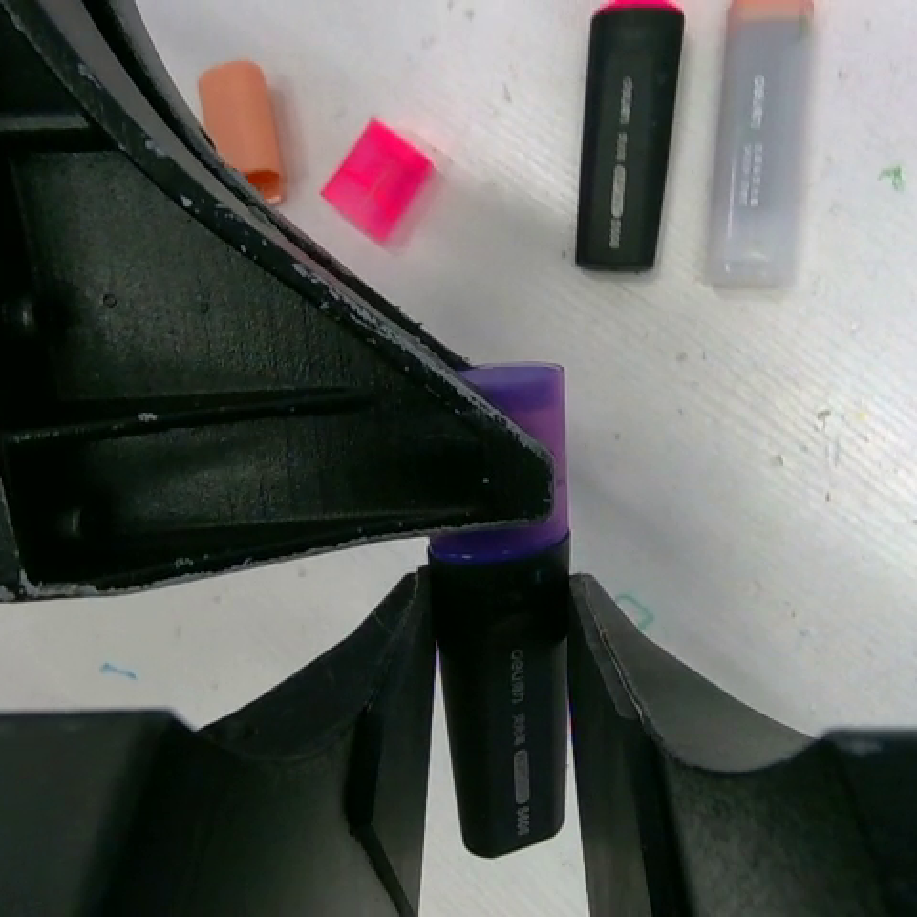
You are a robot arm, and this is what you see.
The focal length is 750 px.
Input: I'd like to know which is nearer the camera: the pink cap near [375, 186] or the purple highlighter near [499, 581].
Output: purple highlighter
